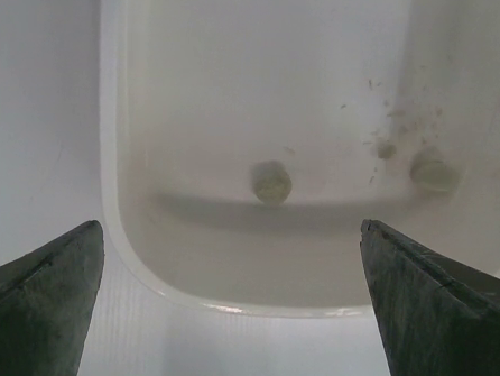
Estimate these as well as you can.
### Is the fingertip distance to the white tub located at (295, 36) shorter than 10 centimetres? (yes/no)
No.

